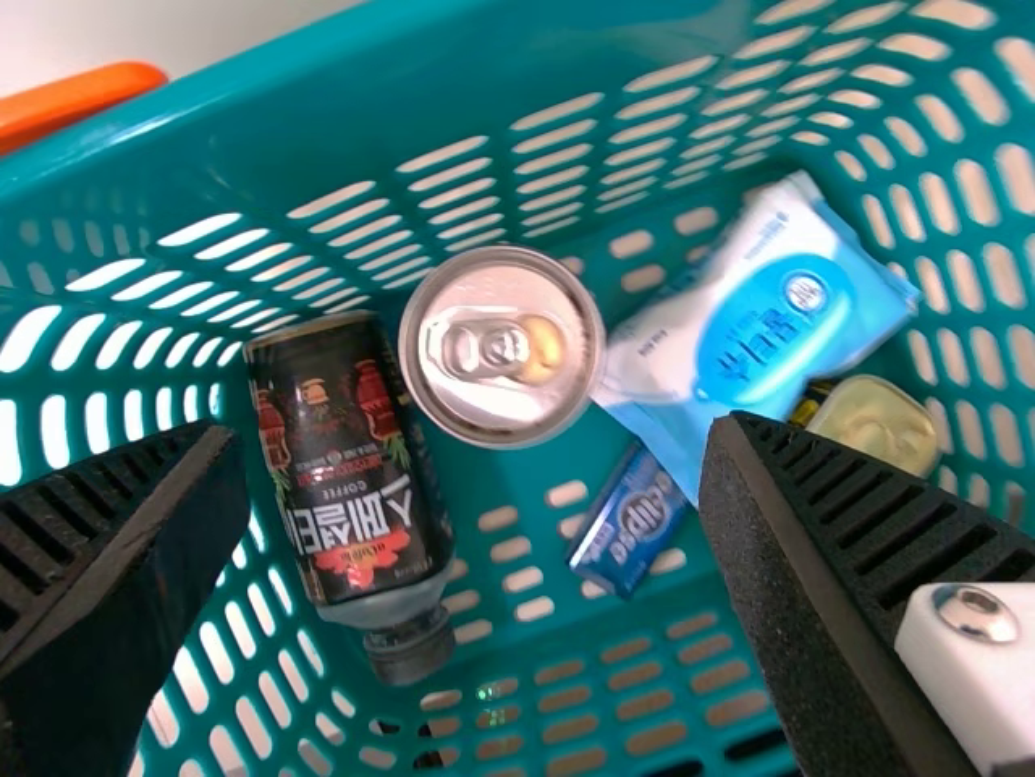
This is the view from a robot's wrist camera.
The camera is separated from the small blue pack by 30.9 centimeters.
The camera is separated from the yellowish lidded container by 28.1 centimeters.
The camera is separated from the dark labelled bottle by 25.8 centimeters.
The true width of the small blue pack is 3.7 centimeters.
